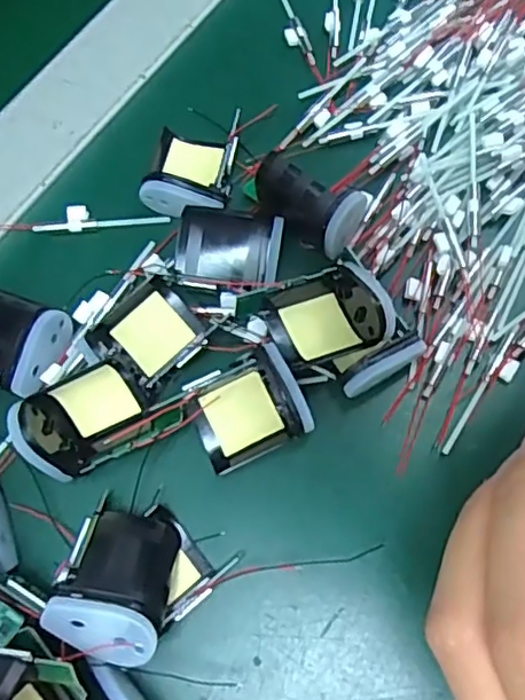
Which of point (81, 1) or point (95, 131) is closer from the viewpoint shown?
point (95, 131)

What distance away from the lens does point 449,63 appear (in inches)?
11.65

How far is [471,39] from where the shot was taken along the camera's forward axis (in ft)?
0.98

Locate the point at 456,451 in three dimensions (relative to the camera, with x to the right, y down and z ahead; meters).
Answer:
(0.074, 0.039, 0.255)

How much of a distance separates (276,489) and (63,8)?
97.5cm

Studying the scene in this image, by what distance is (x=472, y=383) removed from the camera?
25.8 centimetres

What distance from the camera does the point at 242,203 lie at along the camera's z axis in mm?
292

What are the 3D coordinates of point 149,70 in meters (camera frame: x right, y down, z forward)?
(-0.055, -0.137, 0.320)

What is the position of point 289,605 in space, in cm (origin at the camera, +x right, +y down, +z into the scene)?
(1.0, 9.0, 24.2)

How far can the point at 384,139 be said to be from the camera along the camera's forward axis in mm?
293

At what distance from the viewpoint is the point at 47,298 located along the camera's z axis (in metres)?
0.29

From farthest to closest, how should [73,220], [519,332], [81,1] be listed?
1. [81,1]
2. [73,220]
3. [519,332]

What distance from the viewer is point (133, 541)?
25.2cm

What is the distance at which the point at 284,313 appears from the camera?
0.26 metres

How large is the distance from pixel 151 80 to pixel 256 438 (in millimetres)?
181

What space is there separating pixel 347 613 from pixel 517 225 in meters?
0.17

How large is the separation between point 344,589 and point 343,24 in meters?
0.26

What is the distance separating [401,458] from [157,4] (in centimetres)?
25.8

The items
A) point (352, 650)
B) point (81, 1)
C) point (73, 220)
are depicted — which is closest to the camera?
point (352, 650)

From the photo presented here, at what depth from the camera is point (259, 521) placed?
256 millimetres

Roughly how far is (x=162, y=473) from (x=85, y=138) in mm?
161
